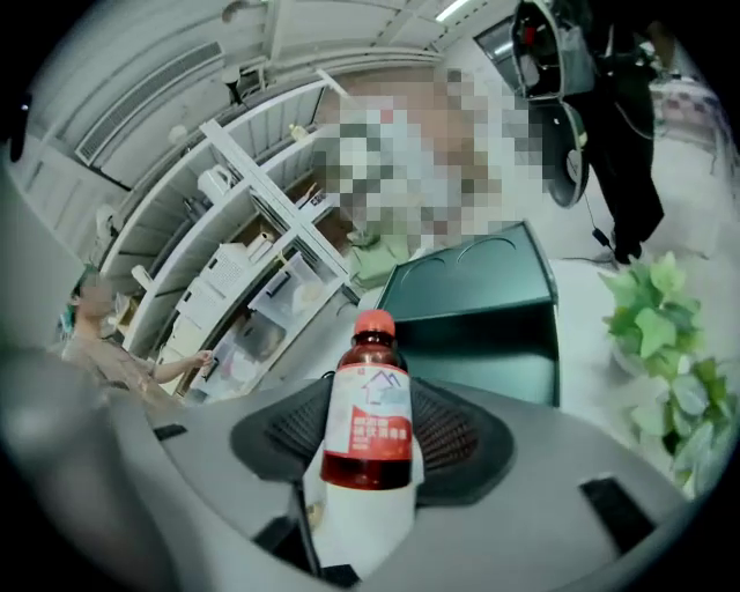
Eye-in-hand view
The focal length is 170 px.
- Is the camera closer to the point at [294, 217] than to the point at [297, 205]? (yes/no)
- Yes
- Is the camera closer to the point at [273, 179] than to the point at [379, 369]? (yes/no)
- No
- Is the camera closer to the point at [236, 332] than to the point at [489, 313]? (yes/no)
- No
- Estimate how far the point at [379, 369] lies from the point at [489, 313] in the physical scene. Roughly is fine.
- Approximately 5 inches
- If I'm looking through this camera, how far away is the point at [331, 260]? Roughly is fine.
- Approximately 43 inches
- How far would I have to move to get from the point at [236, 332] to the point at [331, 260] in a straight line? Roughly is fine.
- Approximately 30 inches
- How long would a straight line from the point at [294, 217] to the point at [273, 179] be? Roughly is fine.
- Approximately 17 inches
